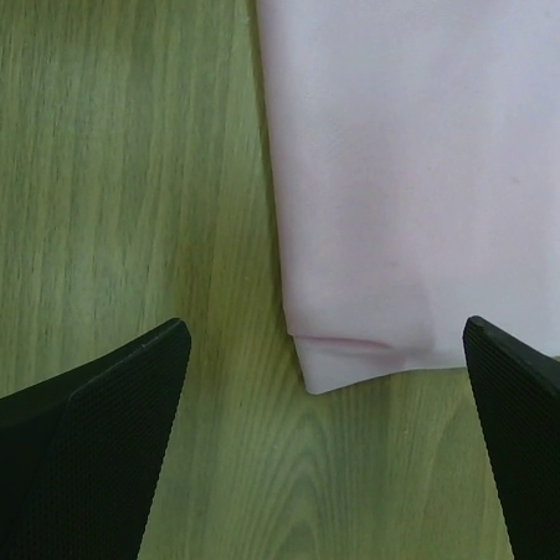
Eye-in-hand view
Prompt: how much do we shift the wrist sideways to center the fingers on the pink t-shirt at 503,147
Response: 6.8 cm right

Prompt: remaining TCP advance to the pink t-shirt at 503,147?
Response: about 7.2 cm

